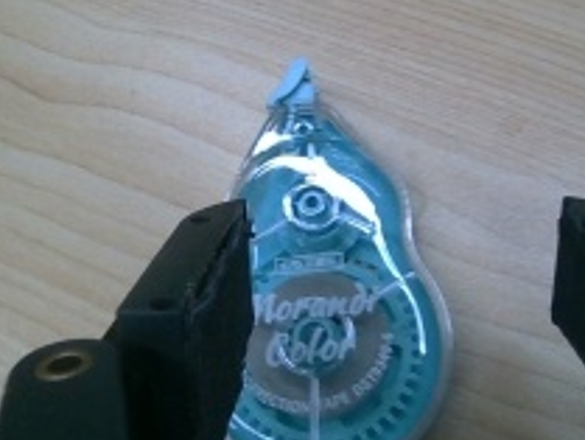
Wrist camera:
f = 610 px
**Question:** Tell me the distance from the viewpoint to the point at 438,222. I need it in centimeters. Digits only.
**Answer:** 14.0

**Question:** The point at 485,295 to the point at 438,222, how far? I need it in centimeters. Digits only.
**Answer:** 2.0

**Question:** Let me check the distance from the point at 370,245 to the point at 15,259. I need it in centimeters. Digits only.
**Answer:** 8.6

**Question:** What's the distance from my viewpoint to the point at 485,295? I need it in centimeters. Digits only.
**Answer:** 13.1

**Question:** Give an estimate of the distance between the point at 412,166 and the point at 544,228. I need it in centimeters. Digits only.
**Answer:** 3.4

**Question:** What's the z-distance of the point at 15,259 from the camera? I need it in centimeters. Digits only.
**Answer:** 15.2

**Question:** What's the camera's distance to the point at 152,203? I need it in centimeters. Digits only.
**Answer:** 15.2

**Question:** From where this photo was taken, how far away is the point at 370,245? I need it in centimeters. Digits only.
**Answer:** 12.8

